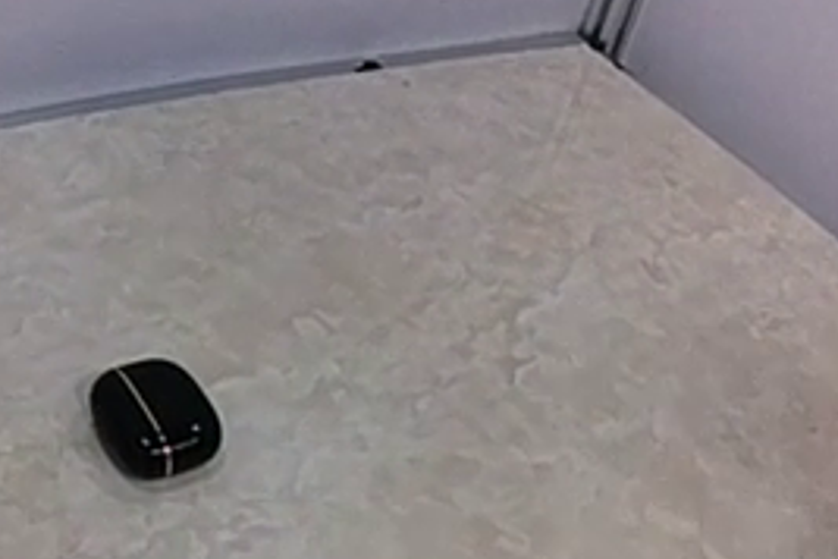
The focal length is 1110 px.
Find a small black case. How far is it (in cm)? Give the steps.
Pixel: (152, 412)
Edges: (98, 437), (208, 400)
Apparent span = √((208 − 98)² + (437 − 400)²) = 116 px
Real span ≈ 4.6 cm
Distance = focal length × real span ÷ apparent span = 1110 × 4.6 ÷ 116 = 44.0 cm
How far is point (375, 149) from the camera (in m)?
0.652
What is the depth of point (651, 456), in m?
0.499
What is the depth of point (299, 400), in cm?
47.9
